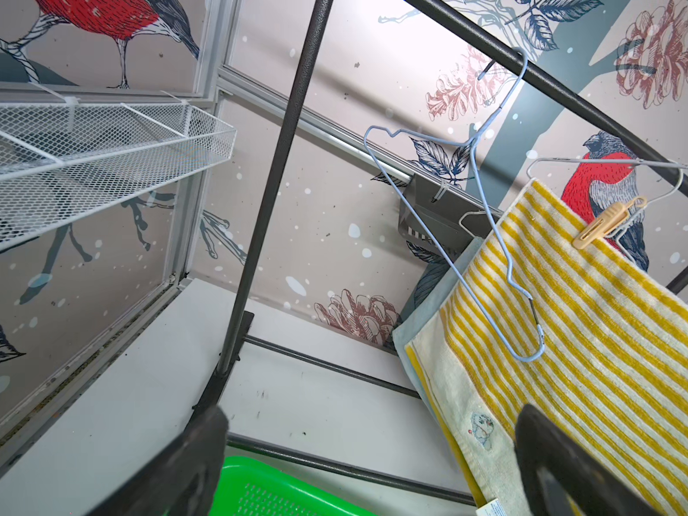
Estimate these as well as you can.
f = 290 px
The striped towel @ column 628, row 380 sits on which side of the fingers, left or right?
right
The black rack @ column 475, row 40 is the target. How far do I shift sideways and vertically to align? No need to be exact.
11cm right / 14cm up
What distance along the pointing axis separates the jaws from the striped towel @ column 628, row 380? No need to be exact.
about 14cm
Should you shift left or right to be lined up with the green basket @ column 256, row 492?
left
find the forward offset of the green basket @ column 256, row 492 from the fingertips along the gripper's axis
No need to be exact.
about 13cm
What forward distance along the tool axis separates the fingertips from the black rack @ column 475, row 40? No need to be exact.
about 30cm
